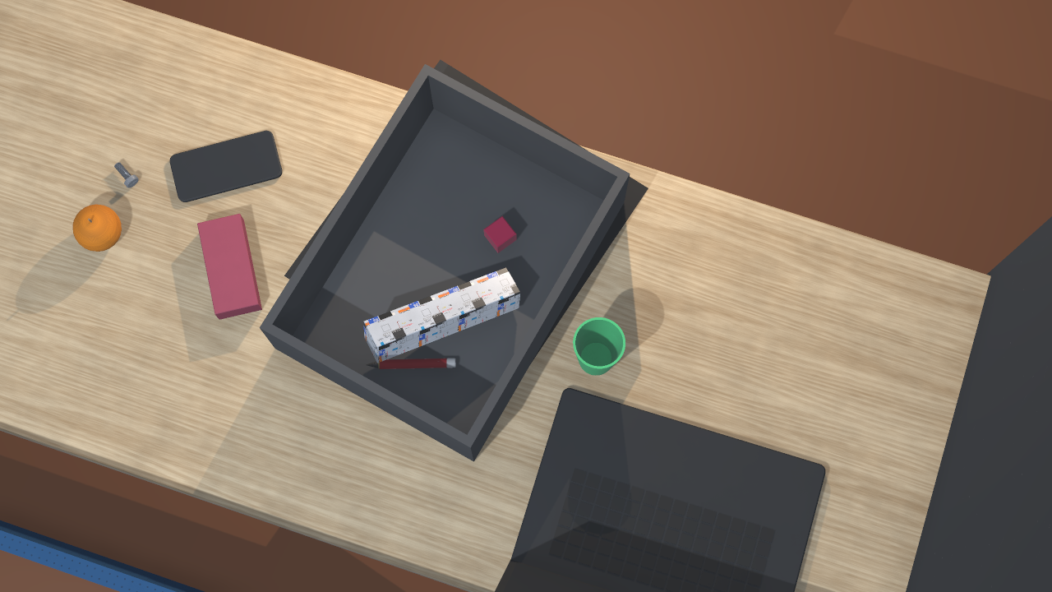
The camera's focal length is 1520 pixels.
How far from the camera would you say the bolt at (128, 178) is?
2.02 m
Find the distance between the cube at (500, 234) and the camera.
1.98 m
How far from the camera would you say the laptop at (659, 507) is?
1.92 m
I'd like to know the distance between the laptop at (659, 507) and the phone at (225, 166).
0.73 m
